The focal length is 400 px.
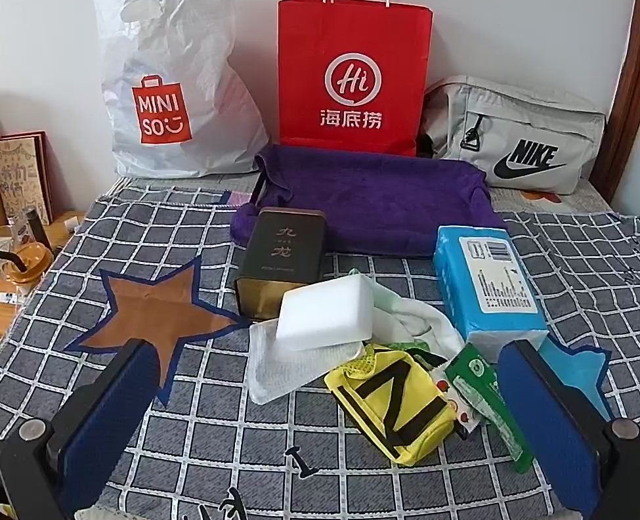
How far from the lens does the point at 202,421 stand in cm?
32.2

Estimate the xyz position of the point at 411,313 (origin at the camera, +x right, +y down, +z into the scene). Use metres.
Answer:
(0.087, 0.052, 0.378)

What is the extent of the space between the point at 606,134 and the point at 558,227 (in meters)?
0.38

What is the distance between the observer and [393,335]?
0.37 m

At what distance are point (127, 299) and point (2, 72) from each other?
27.66 inches

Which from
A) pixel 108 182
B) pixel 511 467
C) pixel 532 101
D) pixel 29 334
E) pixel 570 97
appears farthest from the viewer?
pixel 108 182

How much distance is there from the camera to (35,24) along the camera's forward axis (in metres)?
0.57

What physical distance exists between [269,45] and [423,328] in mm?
544

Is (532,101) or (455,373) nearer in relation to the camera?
(455,373)

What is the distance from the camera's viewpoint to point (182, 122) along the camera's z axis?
0.53m

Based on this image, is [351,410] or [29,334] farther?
[29,334]

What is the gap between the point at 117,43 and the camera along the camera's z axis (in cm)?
45.4

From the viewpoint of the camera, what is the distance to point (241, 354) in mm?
383

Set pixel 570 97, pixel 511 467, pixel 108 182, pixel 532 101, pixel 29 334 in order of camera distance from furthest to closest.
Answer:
1. pixel 108 182
2. pixel 570 97
3. pixel 532 101
4. pixel 29 334
5. pixel 511 467

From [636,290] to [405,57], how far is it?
1.607 ft

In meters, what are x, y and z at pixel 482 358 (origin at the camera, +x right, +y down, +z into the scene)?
(0.149, 0.093, 0.345)

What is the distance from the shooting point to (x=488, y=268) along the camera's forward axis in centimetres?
40.3

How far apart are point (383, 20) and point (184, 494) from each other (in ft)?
2.02

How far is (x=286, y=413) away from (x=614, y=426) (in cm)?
30.1

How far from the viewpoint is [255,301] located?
1.311ft

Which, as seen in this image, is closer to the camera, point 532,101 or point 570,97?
point 532,101

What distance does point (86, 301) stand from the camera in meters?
0.41

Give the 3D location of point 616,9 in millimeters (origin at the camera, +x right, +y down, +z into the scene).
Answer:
(613, -502, 541)
